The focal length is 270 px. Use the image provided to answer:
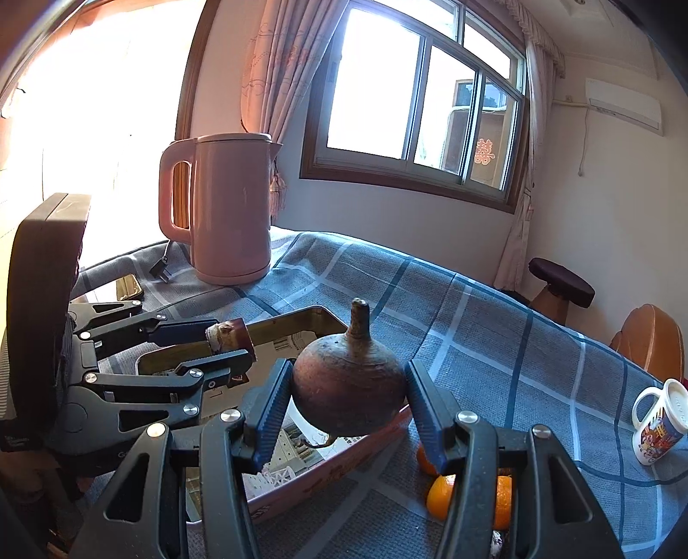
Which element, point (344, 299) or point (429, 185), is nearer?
point (344, 299)

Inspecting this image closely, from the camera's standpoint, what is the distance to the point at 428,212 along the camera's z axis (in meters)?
1.467

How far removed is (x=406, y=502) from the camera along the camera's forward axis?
147 mm

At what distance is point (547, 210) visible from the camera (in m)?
1.758

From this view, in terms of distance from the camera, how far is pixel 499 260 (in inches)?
82.46

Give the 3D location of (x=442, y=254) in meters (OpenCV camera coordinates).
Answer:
(0.653, -0.283, 1.707)

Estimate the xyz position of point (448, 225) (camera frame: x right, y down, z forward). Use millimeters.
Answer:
(668, -461, 1602)

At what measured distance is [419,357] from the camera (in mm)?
296

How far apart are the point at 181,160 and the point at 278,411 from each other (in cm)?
38.7

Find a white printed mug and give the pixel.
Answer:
(660, 426)

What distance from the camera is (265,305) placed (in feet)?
1.107

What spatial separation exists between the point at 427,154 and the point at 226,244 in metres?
1.457

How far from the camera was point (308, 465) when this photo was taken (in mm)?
167

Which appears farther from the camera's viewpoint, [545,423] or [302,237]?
[302,237]

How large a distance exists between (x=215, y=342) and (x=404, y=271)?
298mm

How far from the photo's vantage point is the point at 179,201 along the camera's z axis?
0.869 metres

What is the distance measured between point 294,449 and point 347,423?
0.381 feet

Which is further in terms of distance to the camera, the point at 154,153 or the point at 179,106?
the point at 154,153
